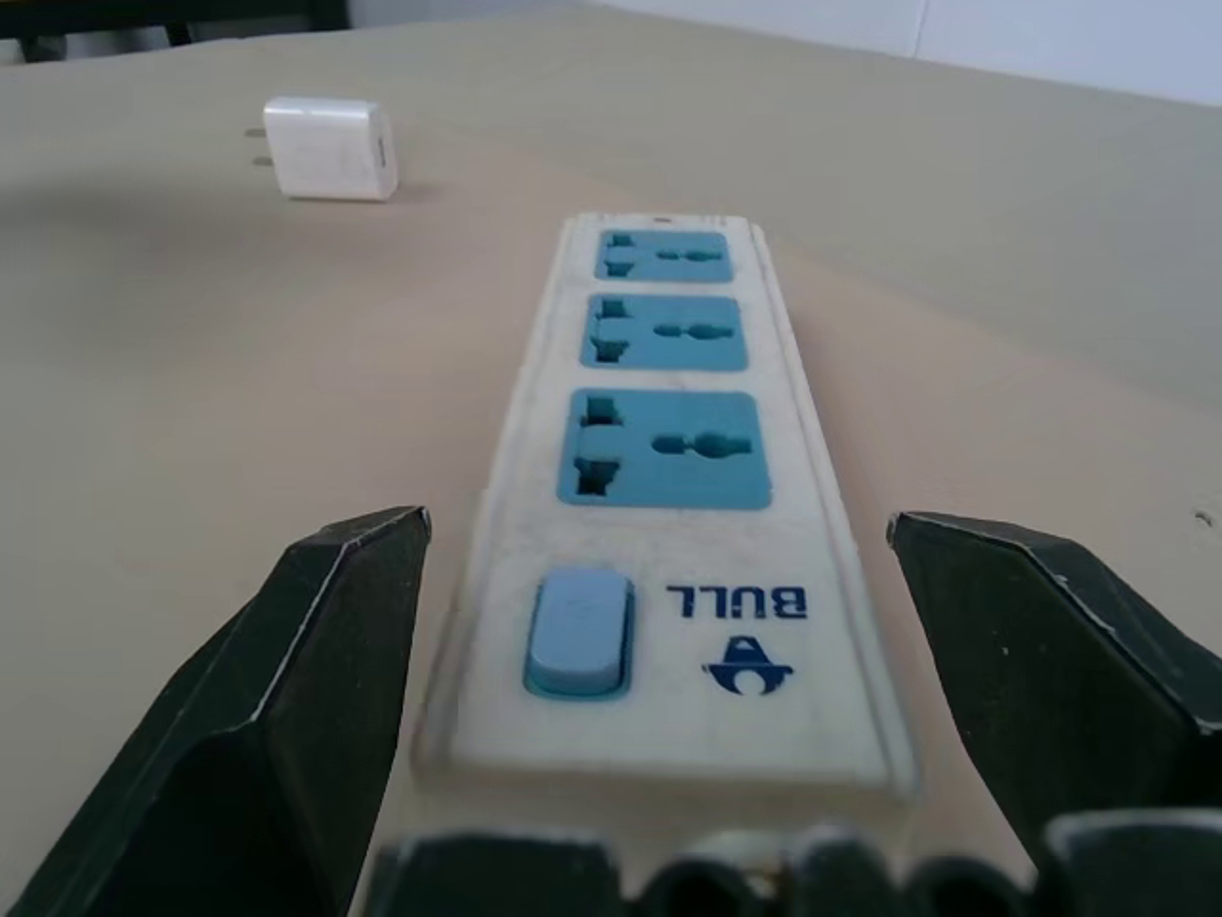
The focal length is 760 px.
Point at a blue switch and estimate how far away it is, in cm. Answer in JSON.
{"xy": [579, 631], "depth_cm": 8.5}
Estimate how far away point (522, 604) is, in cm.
9.1
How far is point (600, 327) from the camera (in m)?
0.157
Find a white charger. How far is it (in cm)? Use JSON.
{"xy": [331, 146], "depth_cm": 29.4}
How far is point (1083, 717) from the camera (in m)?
0.066
